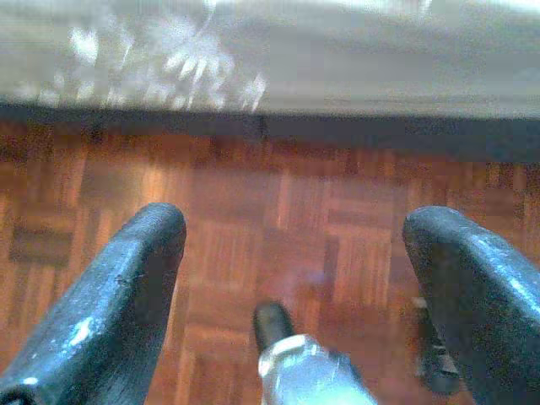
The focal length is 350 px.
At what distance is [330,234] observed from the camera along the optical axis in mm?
677

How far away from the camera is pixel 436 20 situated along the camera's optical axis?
31.3cm

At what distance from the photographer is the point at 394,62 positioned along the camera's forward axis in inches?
14.29

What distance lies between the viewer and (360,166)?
68.9cm

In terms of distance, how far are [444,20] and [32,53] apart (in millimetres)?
448

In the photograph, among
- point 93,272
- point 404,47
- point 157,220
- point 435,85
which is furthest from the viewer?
point 435,85

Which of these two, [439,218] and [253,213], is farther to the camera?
[253,213]

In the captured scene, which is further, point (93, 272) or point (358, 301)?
point (358, 301)

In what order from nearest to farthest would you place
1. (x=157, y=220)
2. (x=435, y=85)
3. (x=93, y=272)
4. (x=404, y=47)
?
(x=93, y=272), (x=157, y=220), (x=404, y=47), (x=435, y=85)

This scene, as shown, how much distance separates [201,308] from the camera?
0.668m

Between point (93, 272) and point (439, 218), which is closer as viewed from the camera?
point (93, 272)

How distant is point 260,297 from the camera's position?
2.188 feet

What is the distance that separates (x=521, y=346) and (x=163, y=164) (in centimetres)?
70.3

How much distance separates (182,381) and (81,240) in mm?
348

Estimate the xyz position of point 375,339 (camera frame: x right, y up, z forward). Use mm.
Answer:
(195, -263, 652)

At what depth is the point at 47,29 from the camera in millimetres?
358

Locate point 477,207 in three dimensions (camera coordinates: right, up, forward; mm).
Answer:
(411, -9, 681)

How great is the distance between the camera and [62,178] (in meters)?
0.701

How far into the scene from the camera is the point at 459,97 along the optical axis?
41.4 cm

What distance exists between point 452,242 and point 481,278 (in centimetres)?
1.2

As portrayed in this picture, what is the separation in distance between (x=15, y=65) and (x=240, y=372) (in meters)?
0.609

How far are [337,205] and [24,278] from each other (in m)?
0.651

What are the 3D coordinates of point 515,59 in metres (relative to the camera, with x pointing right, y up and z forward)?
(0.250, 0.150, 0.348)
